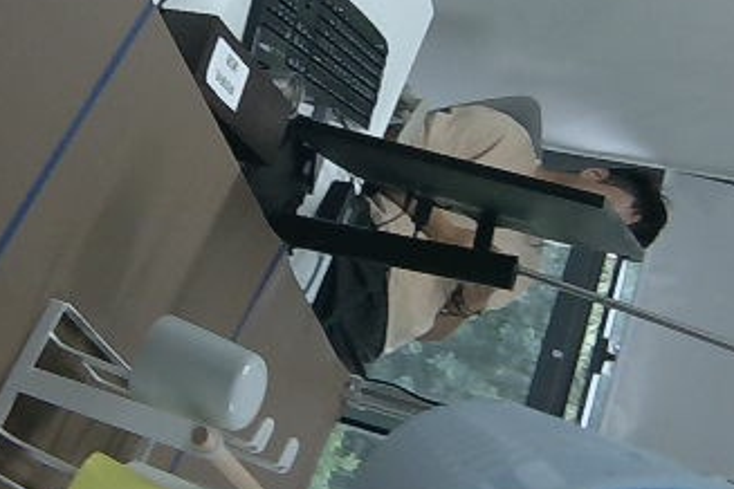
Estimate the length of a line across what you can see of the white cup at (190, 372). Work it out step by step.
Actual span ≈ 10.0 cm
Opposite edges: (141, 351), (262, 404)
Span in the image = √((262 - 141)² + (404 - 351)²) = 132 px
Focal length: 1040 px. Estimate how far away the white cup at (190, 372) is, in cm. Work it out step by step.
Distance = focal length · actual span / span in the image = 1040 · 10.0 / 132 = 78.8 cm
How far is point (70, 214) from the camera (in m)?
0.803
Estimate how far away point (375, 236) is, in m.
1.282
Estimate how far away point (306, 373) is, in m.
1.307
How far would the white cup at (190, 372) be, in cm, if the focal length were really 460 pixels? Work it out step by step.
Distance = focal length · actual span / span in the image = 460 · 10.0 / 132 = 34.8 cm
